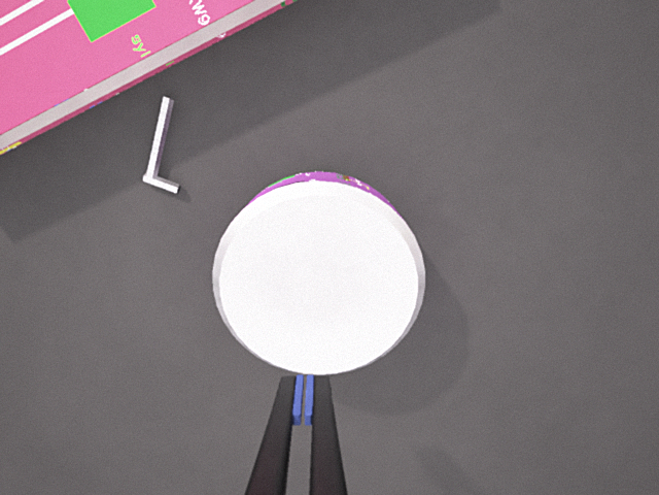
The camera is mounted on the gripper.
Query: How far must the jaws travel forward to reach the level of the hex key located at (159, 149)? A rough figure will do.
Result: 6 centimeters
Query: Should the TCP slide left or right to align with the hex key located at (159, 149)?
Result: Left
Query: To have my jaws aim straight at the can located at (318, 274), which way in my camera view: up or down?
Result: Up
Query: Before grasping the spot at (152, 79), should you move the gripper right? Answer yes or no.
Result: No
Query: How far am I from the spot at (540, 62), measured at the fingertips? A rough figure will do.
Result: 15 centimeters
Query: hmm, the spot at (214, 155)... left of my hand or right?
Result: Left
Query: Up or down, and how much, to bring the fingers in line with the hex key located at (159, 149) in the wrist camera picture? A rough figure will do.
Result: Up by 7 centimeters
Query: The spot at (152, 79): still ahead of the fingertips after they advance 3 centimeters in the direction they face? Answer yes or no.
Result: Yes
